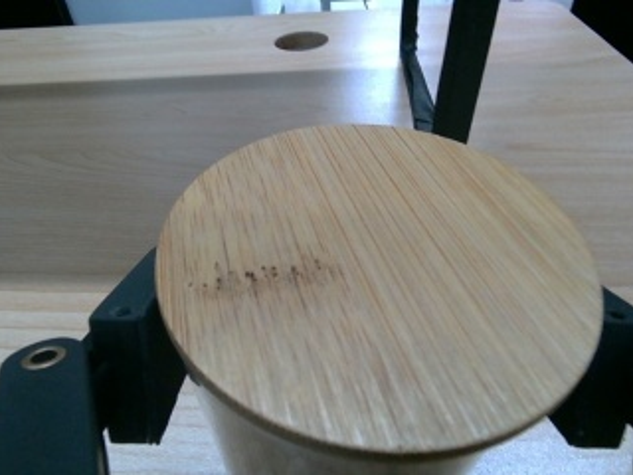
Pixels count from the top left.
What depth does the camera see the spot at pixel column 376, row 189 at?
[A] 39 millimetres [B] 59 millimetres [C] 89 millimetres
[C]
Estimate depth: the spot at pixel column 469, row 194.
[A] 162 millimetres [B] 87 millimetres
[B]
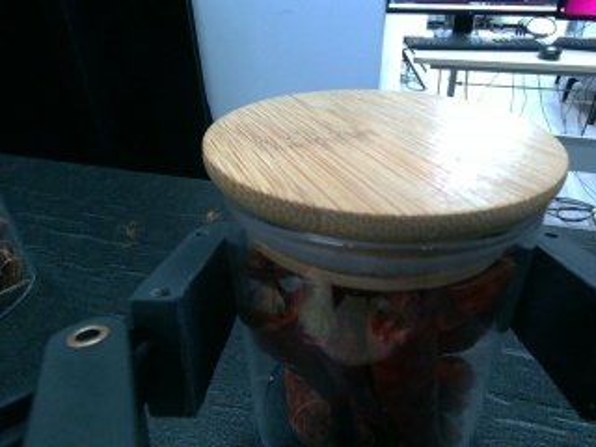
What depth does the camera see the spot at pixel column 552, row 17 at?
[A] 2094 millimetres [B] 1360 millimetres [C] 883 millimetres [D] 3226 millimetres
[B]
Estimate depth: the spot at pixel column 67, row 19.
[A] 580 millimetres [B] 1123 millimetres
[B]
